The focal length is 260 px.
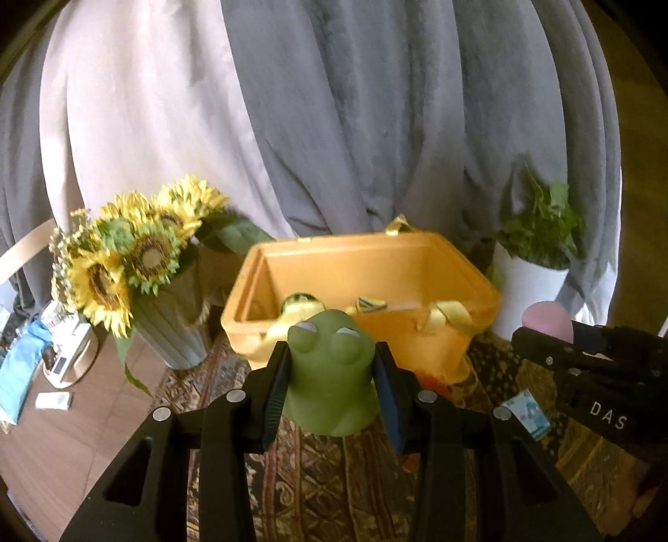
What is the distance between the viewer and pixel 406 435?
6.2 cm

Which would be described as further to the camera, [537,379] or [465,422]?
[537,379]

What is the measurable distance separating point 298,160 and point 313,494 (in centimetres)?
42.7

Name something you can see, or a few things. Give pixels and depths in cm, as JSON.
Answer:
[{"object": "small blue-printed packet", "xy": [527, 410], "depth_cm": 21.9}, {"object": "open orange box", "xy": [459, 283], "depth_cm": 30.1}, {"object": "green frog-shaped soft toy", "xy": [330, 375], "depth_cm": 10.1}, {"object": "dark patterned cloth", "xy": [334, 492], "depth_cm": 20.1}]

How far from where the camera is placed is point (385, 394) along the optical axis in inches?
3.36

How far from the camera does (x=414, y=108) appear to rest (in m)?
0.30

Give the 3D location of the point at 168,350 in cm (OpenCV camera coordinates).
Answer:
(-23.6, 9.8, 30.9)

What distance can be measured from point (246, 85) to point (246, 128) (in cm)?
7.9

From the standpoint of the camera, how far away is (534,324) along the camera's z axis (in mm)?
122

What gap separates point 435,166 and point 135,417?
22.35 inches

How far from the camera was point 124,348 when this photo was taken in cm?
20.0

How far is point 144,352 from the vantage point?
1.205 ft

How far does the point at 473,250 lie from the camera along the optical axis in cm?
47.9

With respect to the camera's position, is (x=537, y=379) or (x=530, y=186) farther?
(x=530, y=186)

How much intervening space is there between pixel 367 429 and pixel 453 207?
34.7cm

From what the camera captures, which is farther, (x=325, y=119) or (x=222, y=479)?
(x=325, y=119)

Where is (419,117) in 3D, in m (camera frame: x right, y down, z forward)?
(0.126, -0.236, 0.295)

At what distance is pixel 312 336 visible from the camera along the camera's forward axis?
103 millimetres
